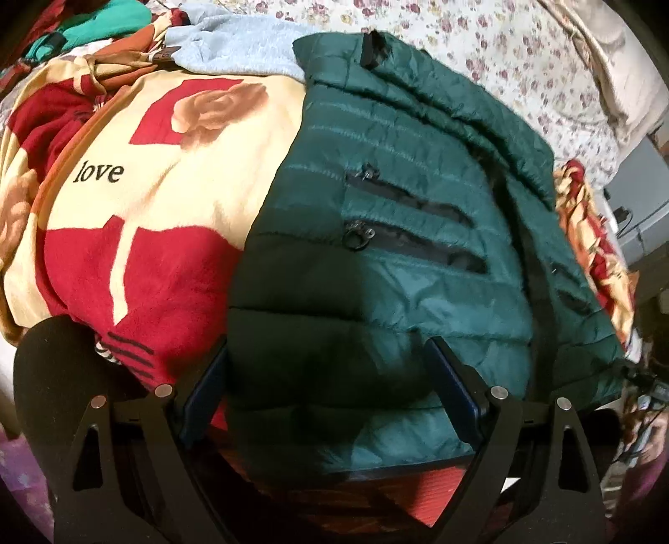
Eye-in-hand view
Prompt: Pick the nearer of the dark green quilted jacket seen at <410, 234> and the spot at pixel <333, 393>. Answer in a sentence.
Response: The spot at pixel <333, 393> is nearer.

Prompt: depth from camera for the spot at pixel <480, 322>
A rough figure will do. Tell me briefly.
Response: Estimated at 15 cm.

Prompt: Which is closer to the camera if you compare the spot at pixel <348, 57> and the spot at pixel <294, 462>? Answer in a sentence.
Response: That's the spot at pixel <294, 462>.

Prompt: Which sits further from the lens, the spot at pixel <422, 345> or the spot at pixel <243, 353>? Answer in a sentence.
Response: It would be the spot at pixel <422, 345>.

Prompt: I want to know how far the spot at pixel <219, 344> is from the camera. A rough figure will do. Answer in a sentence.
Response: The camera is 10 cm from the spot at pixel <219, 344>.

